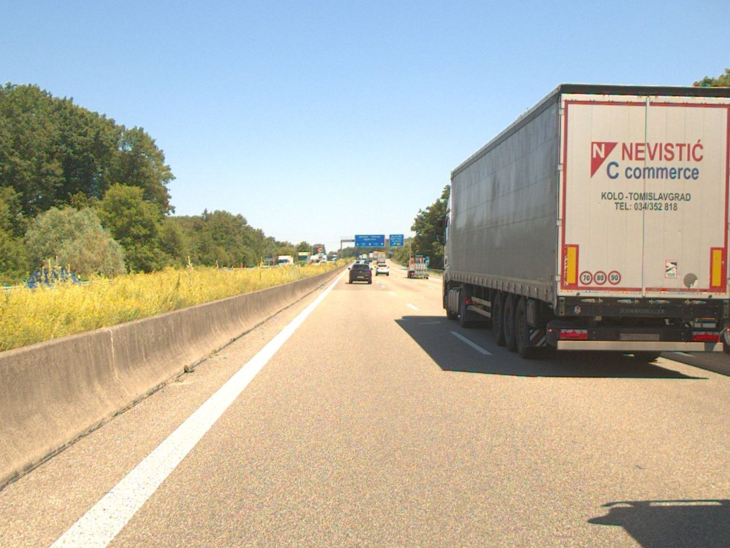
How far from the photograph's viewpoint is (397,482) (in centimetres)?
700

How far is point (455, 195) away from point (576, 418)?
16.5m

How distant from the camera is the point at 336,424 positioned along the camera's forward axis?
9580mm

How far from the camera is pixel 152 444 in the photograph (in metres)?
8.40

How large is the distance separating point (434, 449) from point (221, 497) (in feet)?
8.12

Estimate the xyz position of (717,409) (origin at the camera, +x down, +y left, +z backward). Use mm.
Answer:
(1487, -4054, -10755)

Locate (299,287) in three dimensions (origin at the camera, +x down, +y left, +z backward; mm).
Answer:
(644, 3234, -46740)

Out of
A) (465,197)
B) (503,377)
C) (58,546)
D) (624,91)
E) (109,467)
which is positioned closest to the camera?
(58,546)

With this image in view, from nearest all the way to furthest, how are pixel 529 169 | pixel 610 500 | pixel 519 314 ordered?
pixel 610 500, pixel 529 169, pixel 519 314

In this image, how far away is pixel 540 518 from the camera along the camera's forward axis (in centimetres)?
597

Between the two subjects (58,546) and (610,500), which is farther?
(610,500)

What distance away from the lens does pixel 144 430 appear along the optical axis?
357 inches

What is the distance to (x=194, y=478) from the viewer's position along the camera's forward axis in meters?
7.10

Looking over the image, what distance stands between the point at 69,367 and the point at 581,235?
6.65m

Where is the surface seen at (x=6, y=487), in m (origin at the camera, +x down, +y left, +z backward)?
(1.39, 2.45, -6.43)

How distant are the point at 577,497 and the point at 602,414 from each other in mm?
3964

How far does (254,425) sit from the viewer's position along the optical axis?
9.42m

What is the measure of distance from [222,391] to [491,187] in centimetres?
960

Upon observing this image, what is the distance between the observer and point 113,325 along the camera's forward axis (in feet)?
35.7

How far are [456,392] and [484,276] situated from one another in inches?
341

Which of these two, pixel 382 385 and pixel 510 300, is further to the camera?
pixel 510 300

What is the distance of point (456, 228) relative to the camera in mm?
26011

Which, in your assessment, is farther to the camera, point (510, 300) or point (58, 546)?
point (510, 300)
